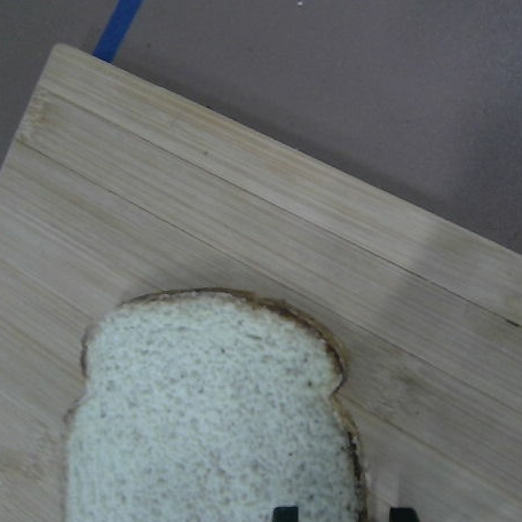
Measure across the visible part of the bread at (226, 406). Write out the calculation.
Physical size ≈ 9.3 cm
Opposite edges: (74, 406), (343, 406)
Apparent size = 343 − 74 = 269 px
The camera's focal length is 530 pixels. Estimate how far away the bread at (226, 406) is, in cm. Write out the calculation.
Depth = focal length × physical size / apparent size = 530 × 9.3 / 269 = 18.3 cm
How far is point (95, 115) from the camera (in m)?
0.20
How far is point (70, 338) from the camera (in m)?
0.20
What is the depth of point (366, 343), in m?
0.17
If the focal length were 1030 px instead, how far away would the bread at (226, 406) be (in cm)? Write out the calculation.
Depth = focal length × physical size / apparent size = 1030 × 9.3 / 269 = 35.6 cm
